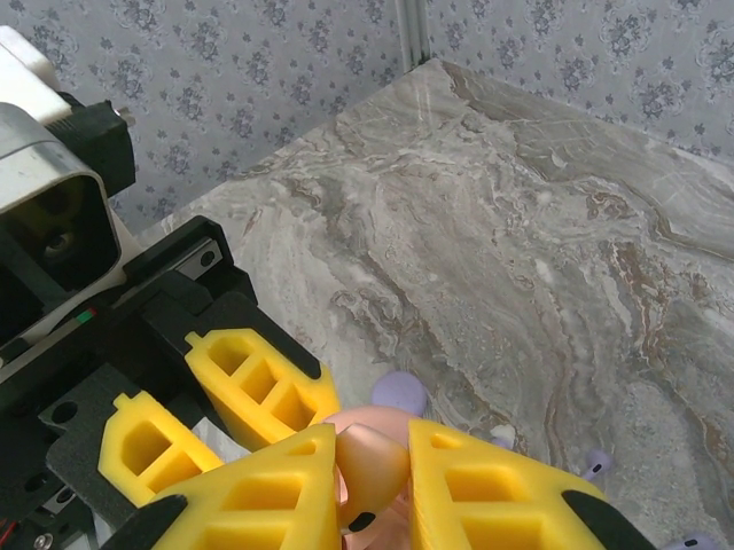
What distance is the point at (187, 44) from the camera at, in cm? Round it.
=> About 60 cm.
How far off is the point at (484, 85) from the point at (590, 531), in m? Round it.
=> About 0.75 m.
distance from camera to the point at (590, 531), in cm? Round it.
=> About 5 cm.
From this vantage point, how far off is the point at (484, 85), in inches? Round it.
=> About 28 in.
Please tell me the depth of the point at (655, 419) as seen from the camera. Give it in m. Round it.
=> About 0.35 m.
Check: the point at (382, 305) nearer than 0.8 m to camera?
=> Yes.
